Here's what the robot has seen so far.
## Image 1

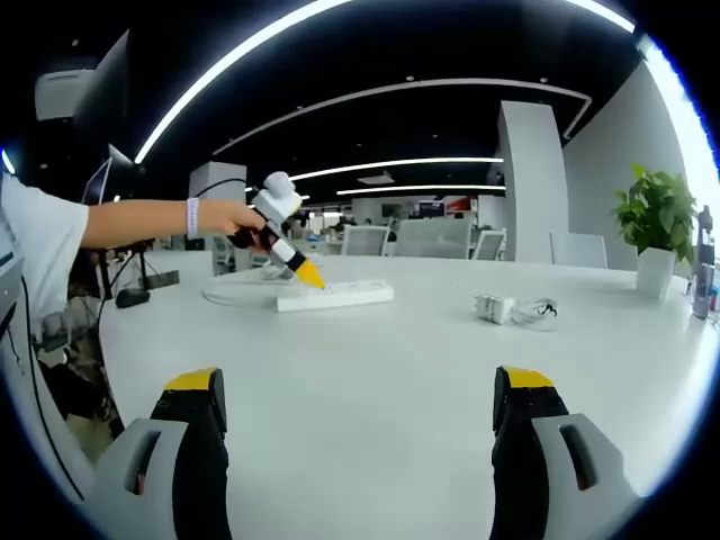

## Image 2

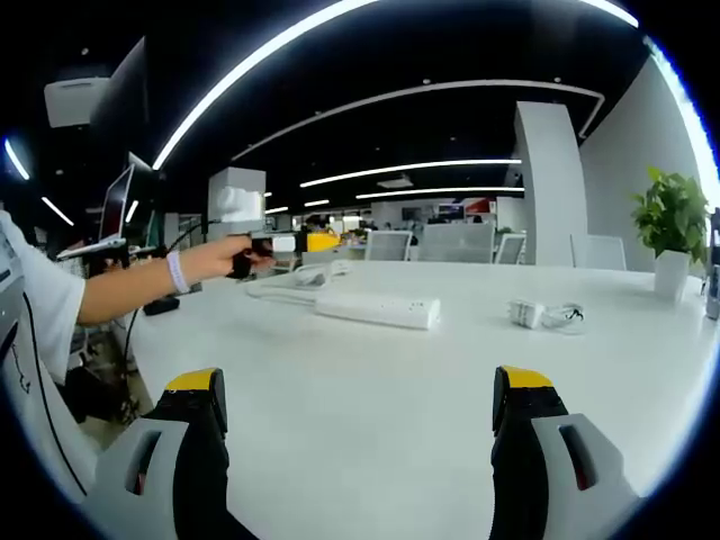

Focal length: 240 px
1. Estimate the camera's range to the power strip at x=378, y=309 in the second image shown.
36 cm
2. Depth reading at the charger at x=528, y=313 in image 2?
28 cm
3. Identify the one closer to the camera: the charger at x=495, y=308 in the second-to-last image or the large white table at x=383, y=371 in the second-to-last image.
the large white table
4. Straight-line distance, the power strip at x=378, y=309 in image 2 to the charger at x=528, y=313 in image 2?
23 cm
